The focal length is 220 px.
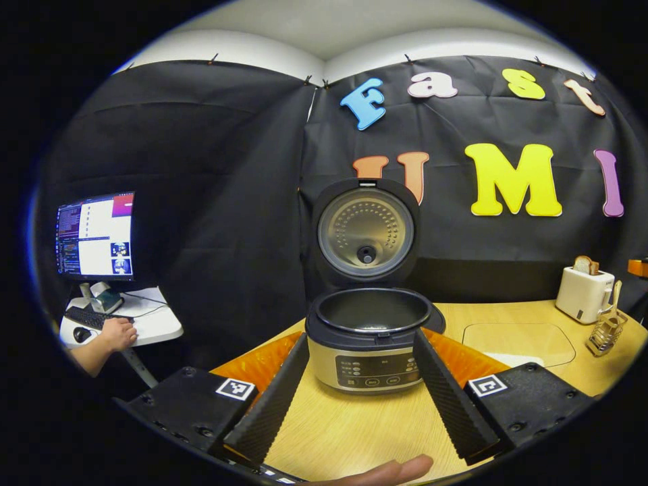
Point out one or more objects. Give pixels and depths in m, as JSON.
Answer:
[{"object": "rice cooker", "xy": [369, 341], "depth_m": 0.225}]

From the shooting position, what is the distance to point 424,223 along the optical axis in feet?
2.142

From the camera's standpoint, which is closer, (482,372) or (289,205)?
(482,372)

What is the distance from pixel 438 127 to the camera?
598 mm

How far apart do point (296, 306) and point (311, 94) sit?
4.259 ft

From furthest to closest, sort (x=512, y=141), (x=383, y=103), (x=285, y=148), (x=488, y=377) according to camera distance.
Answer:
1. (x=285, y=148)
2. (x=383, y=103)
3. (x=512, y=141)
4. (x=488, y=377)

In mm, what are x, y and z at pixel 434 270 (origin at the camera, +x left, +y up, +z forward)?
(-364, -105, 637)

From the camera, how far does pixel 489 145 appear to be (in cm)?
47.2

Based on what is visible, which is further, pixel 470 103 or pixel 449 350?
pixel 470 103

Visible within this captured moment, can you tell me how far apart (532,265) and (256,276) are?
3.412 ft

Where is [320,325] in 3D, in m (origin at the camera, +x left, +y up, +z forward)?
(0.009, -0.133, 0.287)

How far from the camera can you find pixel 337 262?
0.433 m

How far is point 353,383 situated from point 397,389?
0.068m

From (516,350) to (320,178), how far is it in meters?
0.954

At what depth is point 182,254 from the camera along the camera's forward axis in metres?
0.740

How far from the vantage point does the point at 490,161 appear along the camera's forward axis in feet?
1.581

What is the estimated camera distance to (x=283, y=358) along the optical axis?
10.7 cm

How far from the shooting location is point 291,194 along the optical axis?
951mm
